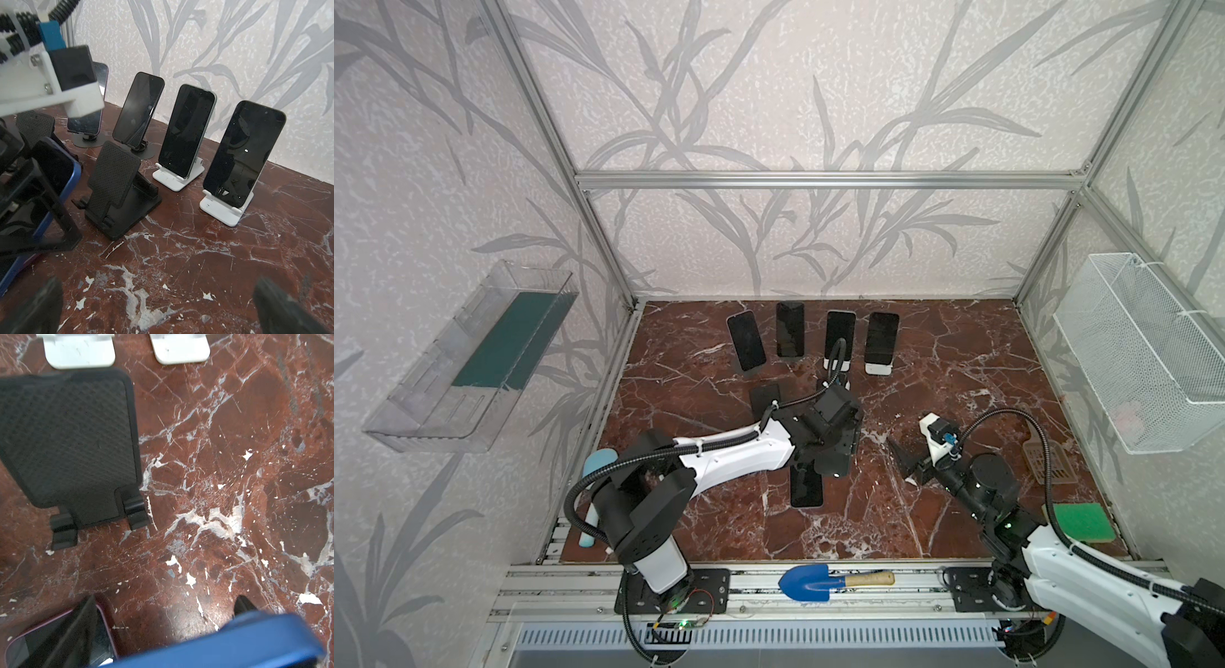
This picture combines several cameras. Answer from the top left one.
> right shift needed to reach the empty black phone stand @ column 117, row 187?
No
> How far ahead, along the approach direction, is the empty black phone stand @ column 117, row 187 from the gripper fingers? Round it.
Around 16 cm
> How far is it, along the gripper's heading, from the fingertips to the blue-cased phone @ column 58, row 166? Round it.
Around 9 cm
> Within 5 cm, is the end effector aimed at the blue-cased phone @ column 58, row 166?
No
